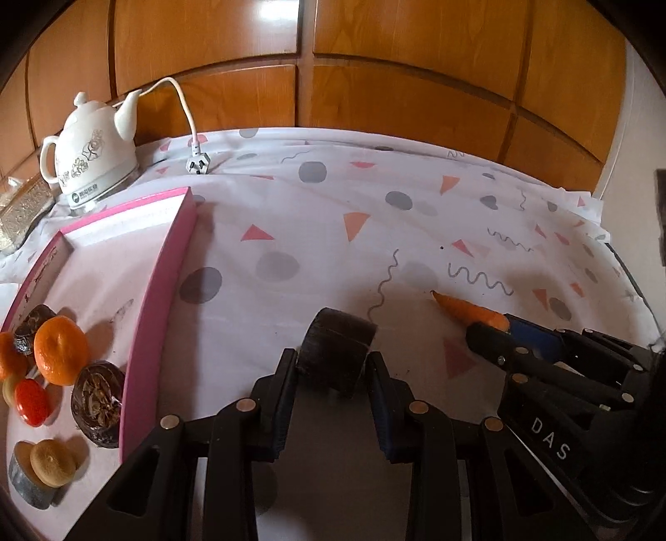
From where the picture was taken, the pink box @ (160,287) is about 12.1 cm away.
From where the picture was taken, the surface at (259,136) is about 32.8 cm away.
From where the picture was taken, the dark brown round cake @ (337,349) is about 10.2 cm away.
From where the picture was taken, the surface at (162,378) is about 10.6 cm away.
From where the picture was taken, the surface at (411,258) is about 19.3 cm away.
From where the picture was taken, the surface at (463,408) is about 11.2 cm away.
